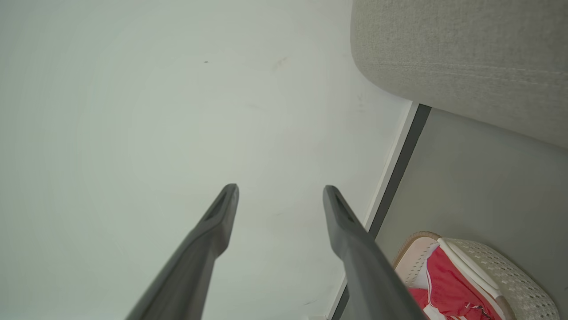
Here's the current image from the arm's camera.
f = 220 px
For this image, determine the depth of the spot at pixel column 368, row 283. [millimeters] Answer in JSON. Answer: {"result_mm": 64}
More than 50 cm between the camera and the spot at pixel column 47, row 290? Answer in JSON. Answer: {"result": true}
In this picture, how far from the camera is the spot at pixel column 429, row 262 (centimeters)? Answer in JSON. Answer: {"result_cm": 44.4}
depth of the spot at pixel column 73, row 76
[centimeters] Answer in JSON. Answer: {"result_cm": 45.6}
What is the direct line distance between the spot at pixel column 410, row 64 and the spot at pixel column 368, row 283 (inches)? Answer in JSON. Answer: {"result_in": 10.2}
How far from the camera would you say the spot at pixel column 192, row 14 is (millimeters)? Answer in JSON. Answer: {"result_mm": 436}
